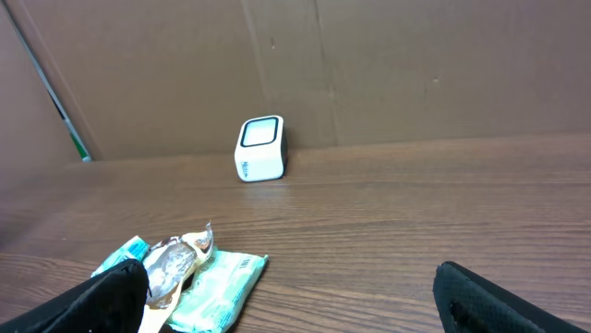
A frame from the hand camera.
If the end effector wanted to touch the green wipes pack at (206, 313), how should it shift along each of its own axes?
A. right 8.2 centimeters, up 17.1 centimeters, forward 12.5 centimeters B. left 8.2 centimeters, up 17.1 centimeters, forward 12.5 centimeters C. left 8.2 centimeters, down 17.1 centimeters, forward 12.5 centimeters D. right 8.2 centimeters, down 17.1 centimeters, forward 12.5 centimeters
C. left 8.2 centimeters, down 17.1 centimeters, forward 12.5 centimeters

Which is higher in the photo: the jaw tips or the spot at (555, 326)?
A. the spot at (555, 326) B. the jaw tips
B. the jaw tips

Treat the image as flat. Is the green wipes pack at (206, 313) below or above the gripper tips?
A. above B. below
B. below

